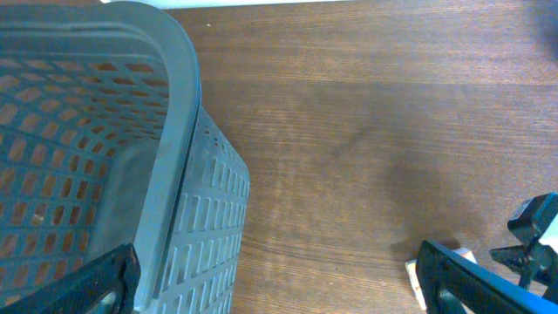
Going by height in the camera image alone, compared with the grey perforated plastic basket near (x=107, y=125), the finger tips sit lower.
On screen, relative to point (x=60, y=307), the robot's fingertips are higher.
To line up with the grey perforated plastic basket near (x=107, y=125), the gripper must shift left.
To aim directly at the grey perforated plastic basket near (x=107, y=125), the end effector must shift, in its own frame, down.
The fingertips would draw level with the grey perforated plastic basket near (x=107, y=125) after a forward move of 29.4 cm.
